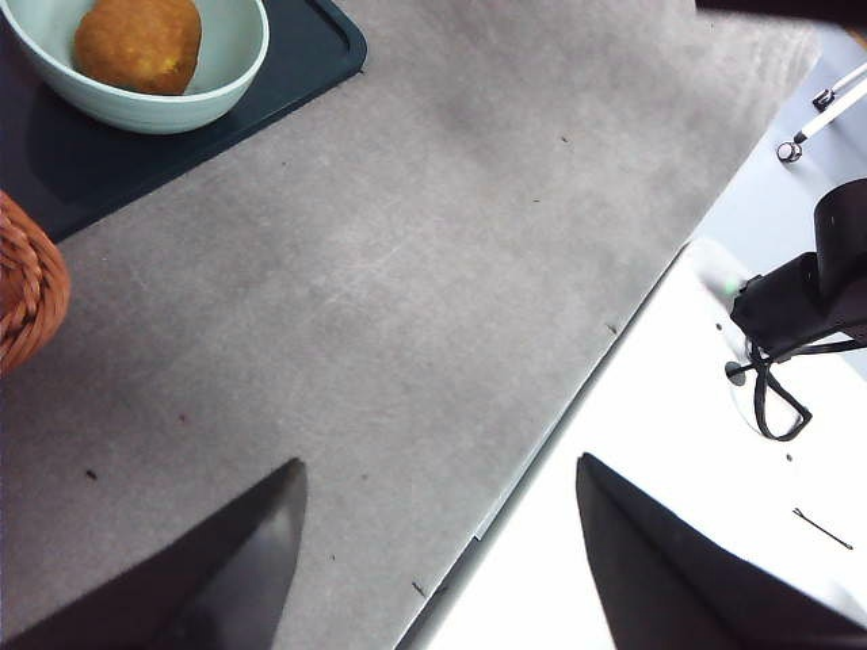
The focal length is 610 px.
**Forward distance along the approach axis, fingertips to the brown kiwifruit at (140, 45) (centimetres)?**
22.8

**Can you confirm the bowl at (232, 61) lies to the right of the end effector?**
no

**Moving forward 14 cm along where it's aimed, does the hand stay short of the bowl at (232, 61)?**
yes

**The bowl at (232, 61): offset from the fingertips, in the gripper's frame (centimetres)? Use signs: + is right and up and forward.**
[-11.9, 8.9, 27.1]

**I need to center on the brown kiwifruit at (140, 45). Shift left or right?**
left

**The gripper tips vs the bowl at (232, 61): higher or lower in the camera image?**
lower

